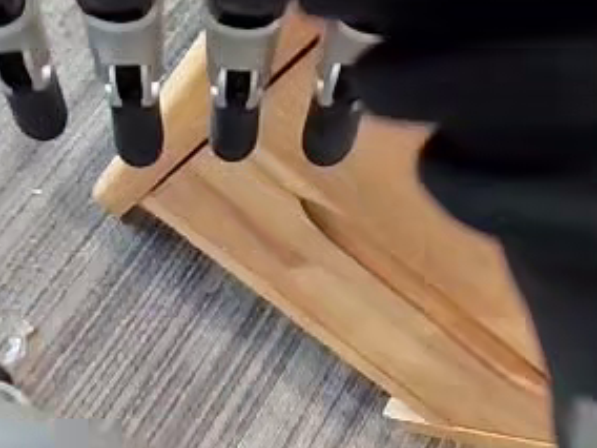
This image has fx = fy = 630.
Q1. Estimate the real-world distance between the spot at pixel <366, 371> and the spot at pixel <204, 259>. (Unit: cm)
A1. They're about 17.6 cm apart.

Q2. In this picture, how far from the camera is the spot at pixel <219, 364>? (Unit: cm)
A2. About 57.6 cm.

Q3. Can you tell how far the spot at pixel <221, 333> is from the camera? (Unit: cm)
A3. 58.2 cm or so.

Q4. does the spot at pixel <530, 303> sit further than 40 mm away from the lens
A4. Yes.

